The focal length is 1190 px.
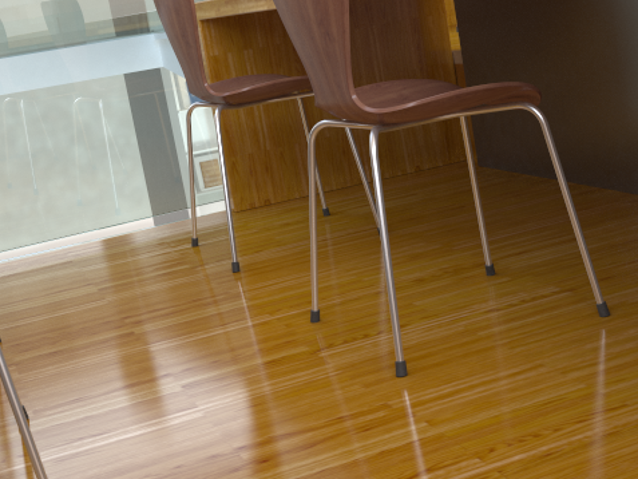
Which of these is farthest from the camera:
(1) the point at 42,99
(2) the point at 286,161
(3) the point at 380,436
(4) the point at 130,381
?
(2) the point at 286,161

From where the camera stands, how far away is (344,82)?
5.98 ft

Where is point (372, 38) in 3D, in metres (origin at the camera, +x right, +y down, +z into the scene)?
(0.16, -0.60, 3.53)

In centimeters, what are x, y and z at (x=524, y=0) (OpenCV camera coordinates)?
(54, -62, 305)

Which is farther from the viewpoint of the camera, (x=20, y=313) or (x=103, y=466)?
(x=20, y=313)

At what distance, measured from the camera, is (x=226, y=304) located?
241 centimetres

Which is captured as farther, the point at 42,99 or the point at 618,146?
the point at 42,99

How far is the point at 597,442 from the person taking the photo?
141 cm

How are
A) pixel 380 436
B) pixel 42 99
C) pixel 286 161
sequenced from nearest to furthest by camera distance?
pixel 380 436 < pixel 42 99 < pixel 286 161

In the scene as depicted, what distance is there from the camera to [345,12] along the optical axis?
173 cm

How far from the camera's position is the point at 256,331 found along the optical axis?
7.14 feet

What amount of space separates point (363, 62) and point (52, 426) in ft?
6.37

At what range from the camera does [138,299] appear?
2.60 m

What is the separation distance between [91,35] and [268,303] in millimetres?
1279

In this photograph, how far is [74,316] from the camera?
8.35 feet

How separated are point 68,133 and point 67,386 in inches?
55.1

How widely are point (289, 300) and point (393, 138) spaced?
1.35 m

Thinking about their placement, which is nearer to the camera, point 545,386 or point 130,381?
point 545,386

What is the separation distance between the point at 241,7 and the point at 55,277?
807mm

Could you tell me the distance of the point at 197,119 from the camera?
3.46 m

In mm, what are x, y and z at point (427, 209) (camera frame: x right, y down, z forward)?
(277, -77, 3021)

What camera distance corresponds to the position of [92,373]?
6.87 feet

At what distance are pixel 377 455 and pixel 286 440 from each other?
0.53 feet
